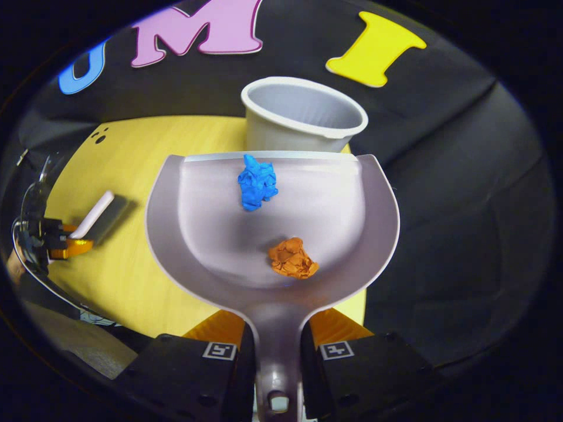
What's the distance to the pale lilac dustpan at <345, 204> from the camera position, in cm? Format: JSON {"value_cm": 17.3}
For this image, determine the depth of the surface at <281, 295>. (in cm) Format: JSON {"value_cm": 13.0}
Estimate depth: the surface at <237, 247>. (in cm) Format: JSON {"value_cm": 15.6}
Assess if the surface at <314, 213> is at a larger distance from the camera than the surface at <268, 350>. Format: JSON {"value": true}
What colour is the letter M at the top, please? The letter M is pink.
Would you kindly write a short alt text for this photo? A gripper holds a scoop with two crumpled wads in it, in front of a bin and some large letters.
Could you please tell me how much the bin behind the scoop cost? Can't tell from the photo.
